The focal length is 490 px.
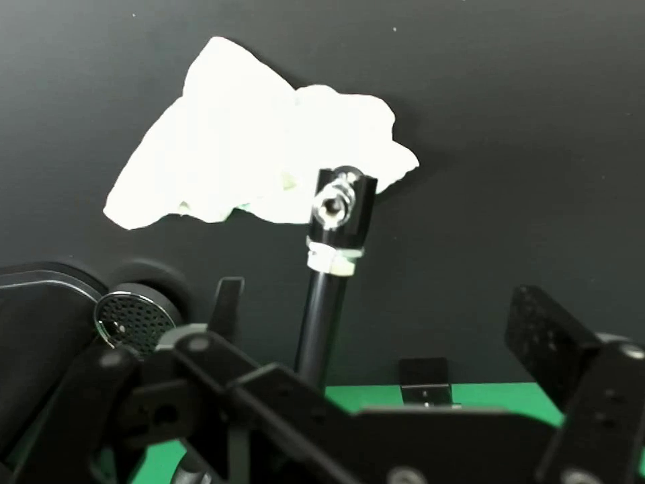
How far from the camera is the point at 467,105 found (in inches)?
14.27

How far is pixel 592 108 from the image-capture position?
355mm

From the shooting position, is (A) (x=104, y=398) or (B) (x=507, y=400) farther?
(B) (x=507, y=400)

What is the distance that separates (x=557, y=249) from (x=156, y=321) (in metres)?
0.364

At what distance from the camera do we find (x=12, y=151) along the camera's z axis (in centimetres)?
42.9

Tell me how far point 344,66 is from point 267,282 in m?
0.211

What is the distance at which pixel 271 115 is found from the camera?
14.97 inches

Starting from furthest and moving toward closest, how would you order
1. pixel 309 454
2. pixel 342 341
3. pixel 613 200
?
pixel 342 341 → pixel 613 200 → pixel 309 454

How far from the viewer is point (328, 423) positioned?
8.3 centimetres

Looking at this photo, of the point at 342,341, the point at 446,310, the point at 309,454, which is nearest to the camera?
the point at 309,454

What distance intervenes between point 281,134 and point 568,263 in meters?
0.257

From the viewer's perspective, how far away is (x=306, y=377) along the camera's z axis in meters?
0.266

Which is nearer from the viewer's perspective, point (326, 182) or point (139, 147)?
point (326, 182)

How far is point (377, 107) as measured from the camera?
369 millimetres

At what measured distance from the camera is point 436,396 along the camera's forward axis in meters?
0.485

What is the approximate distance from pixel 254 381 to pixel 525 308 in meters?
0.096

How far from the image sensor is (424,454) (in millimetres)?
83

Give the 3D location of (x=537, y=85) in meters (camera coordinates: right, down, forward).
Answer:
(0.146, -0.107, 0.351)

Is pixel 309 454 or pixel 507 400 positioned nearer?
pixel 309 454

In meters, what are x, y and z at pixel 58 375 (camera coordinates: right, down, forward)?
(-0.241, 0.122, 0.434)

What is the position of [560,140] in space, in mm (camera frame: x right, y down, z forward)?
(170, -73, 369)

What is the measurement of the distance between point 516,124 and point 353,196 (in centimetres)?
19.9

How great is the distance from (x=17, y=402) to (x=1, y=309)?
0.408 ft
